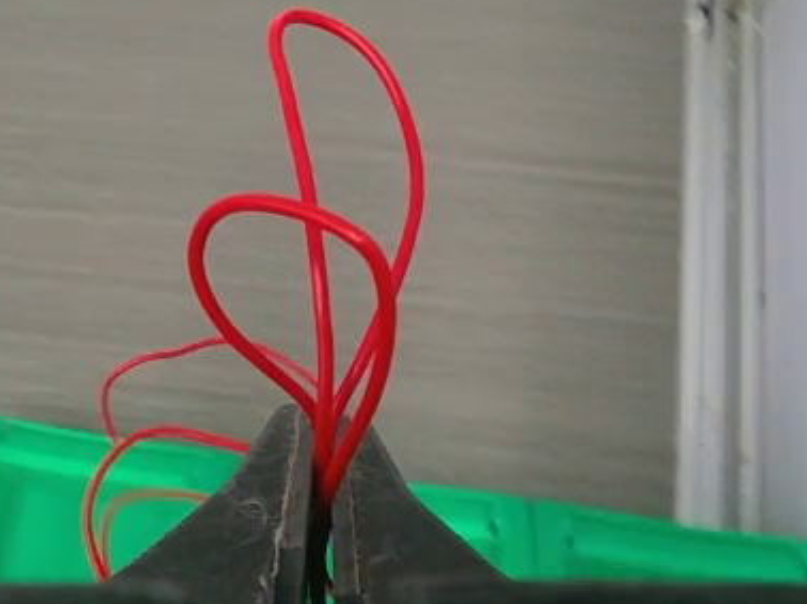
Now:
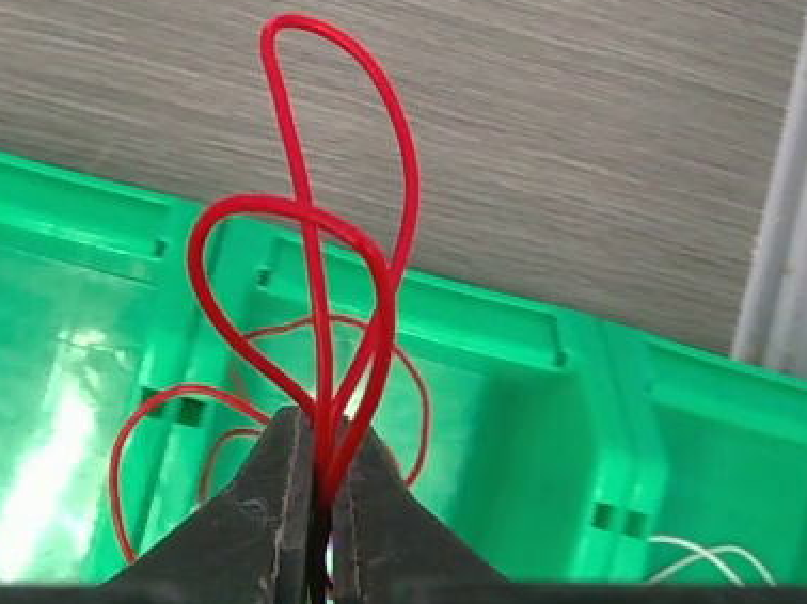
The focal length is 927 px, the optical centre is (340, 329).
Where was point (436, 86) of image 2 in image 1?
[399, 352]
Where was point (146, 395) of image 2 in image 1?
hidden
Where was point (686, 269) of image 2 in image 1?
[618, 459]
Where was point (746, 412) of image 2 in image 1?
[656, 555]
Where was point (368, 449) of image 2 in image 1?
on the gripper
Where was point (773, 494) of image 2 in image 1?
out of view
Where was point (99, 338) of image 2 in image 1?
hidden
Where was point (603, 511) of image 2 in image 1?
out of view
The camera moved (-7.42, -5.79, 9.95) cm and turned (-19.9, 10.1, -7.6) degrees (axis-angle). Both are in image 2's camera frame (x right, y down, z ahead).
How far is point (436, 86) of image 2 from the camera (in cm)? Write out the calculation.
Same point in image 1: (399, 352)
Lens distortion: small
Without the rotation = (399, 352) rotated by (19.9, -10.1, 7.6) degrees = (251, 16)
Parallax in x = 251 − 436 = -185 px
Pixels from centre = 251 − 340 = -89 px
Depth = (focal length × move right − pixels from centre × move ahead) / parallax = (927 × (-7.42) − (-89) × 9.95) / (-185) = (-6878.34 − (-885.55)) / (-185) = -5992.79 / (-185) = 32.4 cm
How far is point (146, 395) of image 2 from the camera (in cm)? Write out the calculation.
Same point in image 1: hidden, so can't triangulate
Estimated depth ≈ 22.7 cm
